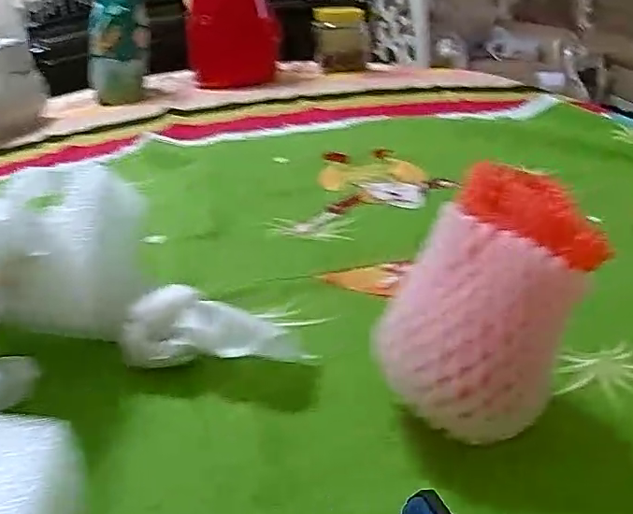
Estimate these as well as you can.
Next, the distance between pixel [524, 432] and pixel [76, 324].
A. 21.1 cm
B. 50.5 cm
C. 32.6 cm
A
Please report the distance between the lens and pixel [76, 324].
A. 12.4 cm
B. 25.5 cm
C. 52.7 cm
B
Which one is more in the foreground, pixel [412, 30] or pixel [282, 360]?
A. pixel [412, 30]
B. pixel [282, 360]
B
